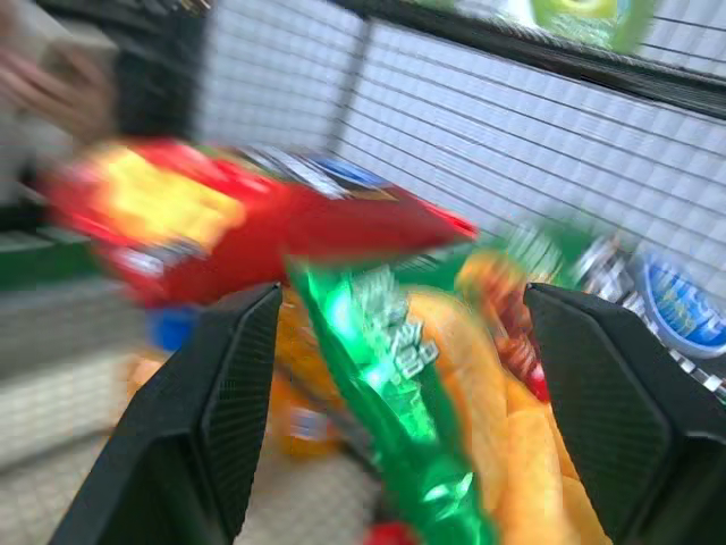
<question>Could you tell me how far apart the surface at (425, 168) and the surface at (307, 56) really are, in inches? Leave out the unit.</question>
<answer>12.5</answer>
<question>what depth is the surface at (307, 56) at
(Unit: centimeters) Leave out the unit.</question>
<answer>85.4</answer>
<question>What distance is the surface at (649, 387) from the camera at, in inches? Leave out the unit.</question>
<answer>2.5</answer>
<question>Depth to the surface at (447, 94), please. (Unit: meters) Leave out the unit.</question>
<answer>0.758</answer>
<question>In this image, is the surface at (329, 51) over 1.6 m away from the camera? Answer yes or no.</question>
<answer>no</answer>
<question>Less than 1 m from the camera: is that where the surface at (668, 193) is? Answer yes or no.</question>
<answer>yes</answer>
